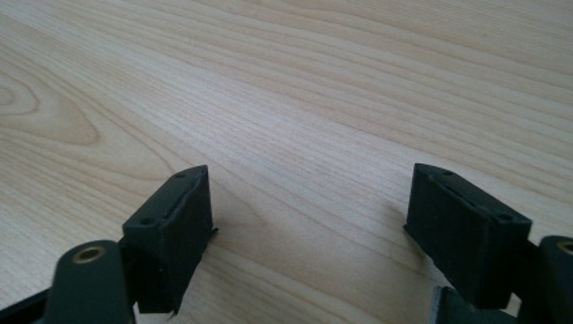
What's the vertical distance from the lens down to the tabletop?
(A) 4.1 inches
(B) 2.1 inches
A
